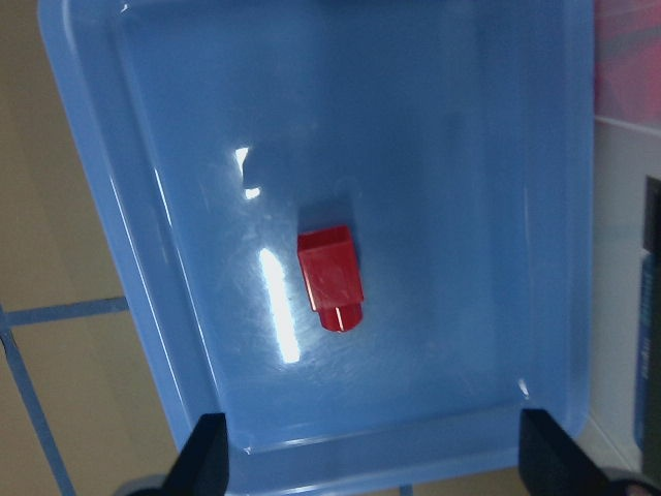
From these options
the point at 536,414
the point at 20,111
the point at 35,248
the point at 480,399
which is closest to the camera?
the point at 536,414

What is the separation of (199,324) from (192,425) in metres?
0.06

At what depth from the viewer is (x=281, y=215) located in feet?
0.84

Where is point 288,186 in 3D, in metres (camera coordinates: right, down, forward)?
(-0.023, -0.033, 0.252)

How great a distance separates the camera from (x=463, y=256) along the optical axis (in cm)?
27.3

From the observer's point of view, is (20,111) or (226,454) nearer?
(226,454)

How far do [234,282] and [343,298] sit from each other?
64 millimetres

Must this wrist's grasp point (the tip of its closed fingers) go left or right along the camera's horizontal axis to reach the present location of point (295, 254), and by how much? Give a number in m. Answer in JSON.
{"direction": "left", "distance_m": 0.033}

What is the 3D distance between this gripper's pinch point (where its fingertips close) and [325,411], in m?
0.15

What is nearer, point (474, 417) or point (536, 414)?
point (536, 414)

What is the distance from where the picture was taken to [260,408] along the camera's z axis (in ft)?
0.99

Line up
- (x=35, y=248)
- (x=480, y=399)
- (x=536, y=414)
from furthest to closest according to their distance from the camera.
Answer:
(x=480, y=399)
(x=35, y=248)
(x=536, y=414)

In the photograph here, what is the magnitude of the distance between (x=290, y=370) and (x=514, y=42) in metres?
0.22

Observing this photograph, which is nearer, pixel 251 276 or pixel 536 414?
pixel 536 414

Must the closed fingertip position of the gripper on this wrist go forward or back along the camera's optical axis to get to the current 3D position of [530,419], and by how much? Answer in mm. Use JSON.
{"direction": "back", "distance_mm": 23}

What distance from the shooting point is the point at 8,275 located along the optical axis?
259mm

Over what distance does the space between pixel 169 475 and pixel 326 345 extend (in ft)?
0.59

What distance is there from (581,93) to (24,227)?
0.29 metres

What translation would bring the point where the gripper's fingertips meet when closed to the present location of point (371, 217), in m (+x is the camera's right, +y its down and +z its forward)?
(0.008, -0.075, 0.099)

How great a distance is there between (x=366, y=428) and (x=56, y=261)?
210mm

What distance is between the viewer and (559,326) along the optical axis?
0.28 meters

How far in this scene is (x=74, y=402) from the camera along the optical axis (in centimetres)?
28.7

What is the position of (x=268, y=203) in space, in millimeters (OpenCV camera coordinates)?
(-35, -25, 255)

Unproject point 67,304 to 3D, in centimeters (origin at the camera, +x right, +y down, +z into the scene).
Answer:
(-14.8, 3.0, 26.7)

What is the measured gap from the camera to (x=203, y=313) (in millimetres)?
274

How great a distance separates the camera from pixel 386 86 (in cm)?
23.9

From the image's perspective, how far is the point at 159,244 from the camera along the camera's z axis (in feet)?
0.82
